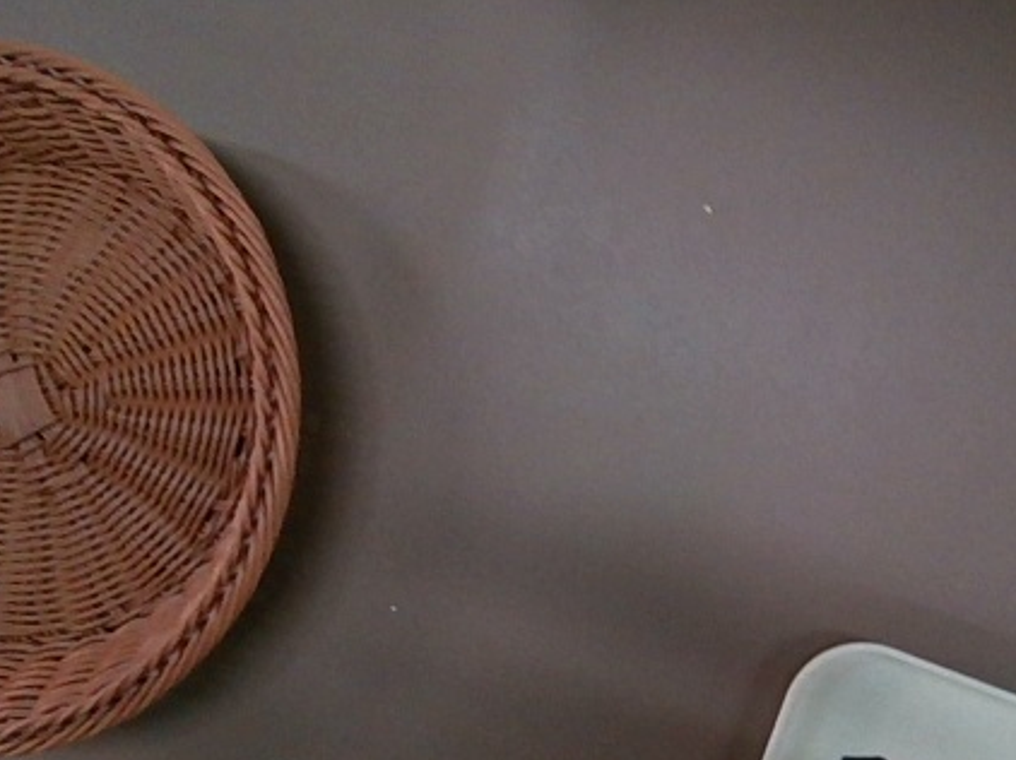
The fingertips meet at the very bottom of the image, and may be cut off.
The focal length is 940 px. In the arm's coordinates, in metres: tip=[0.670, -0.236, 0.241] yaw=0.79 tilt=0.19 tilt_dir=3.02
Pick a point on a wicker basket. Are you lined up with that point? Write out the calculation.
Wicker basket: pixel (78, 376)
Going straight down, the gripper lands at: (662, 543)
Offset right in the image ≈ -0.261 m
Offset up in the image ≈ 0.076 m
Image right, in the arm's axes = (cos(yaw), sin(yaw)) = (cos(0.79), sin(0.79)) = (0.704, 0.710)
Image up, in the arm's axes = (-sin(yaw), cos(yaw)) = (-0.710, 0.704)
Move = offset right · image right + offset up · image up = -0.261 · (0.704, 0.710) + 0.076 · (-0.710, 0.704) = (-0.238, -0.132) m
Goal = tip + move = (0.670, -0.236) + (-0.238, -0.132) = (0.432, -0.368) m
Length of the move = √((-0.238)² + (-0.132)²) = 0.272 m
Lined up (within 0.02 m)? 0.272 ≥ 0.02, so no
